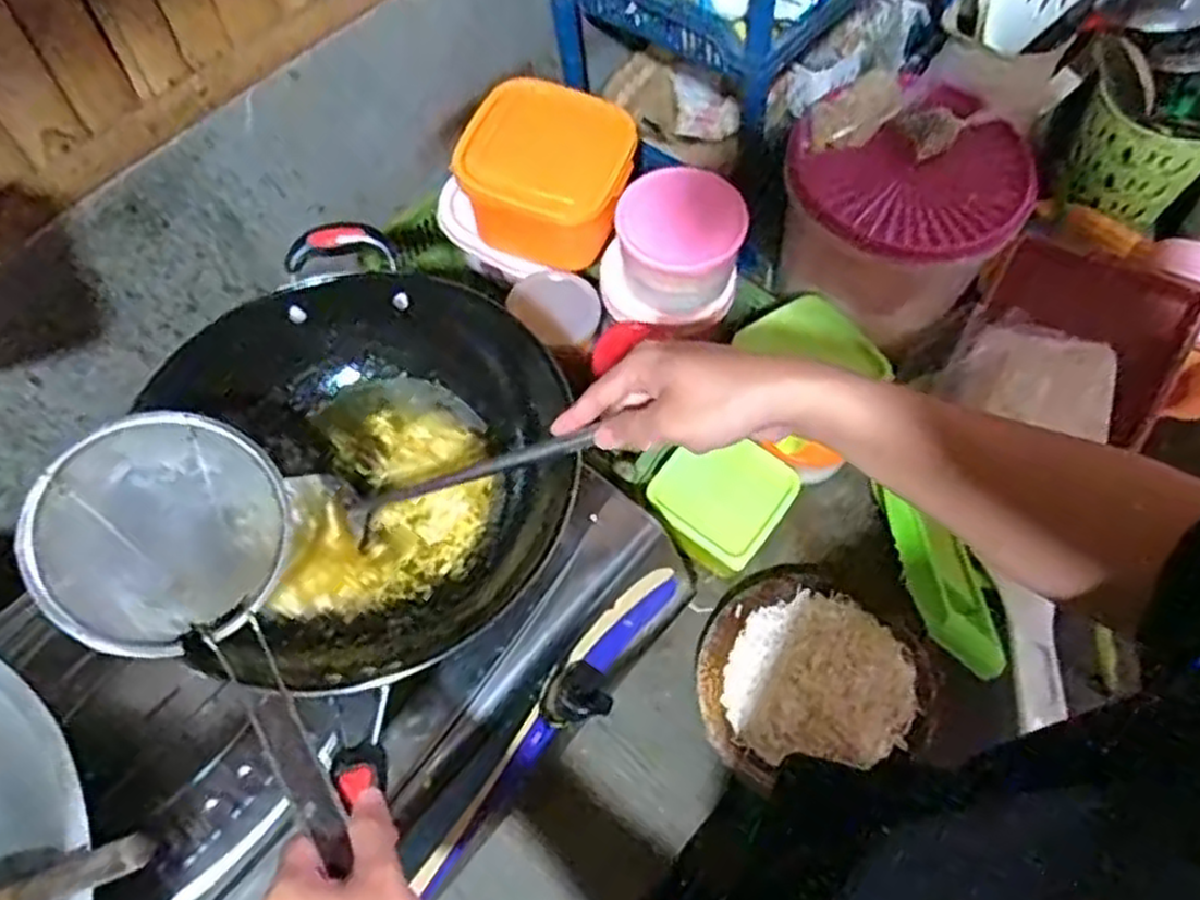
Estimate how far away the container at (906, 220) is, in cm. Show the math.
Edge pixels: (786, 200), (1036, 200)
Actual size ~ 23.0 cm
Size in the image = 1036 - 786 = 250 px
Focal length ~ 860 px
Distance from the camera = focal length * actual size / size in the image = 860 * 23.0 / 250 = 79.1 cm
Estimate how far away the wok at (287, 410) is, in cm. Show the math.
Edge pixels: (287, 251), (492, 623)
Actual size ~ 30.5 cm
Size in the image = sqrt((492 - 287)**2 + (623 - 251)**2) = 425 px
Distance from the camera = focal length * actual size / size in the image = 860 * 30.5 / 425 = 61.7 cm
